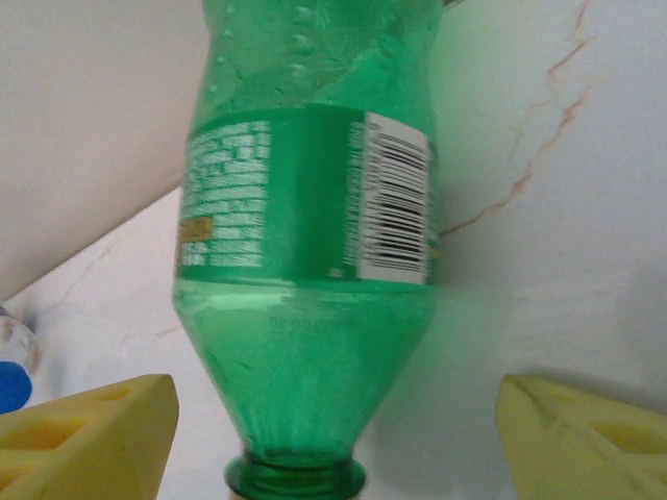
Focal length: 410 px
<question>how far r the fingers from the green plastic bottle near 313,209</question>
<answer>46 millimeters</answer>
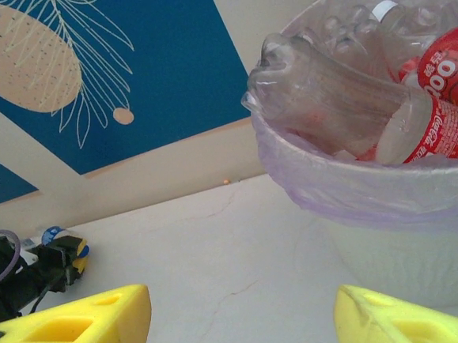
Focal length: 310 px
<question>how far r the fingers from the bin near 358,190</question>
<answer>118 millimeters</answer>
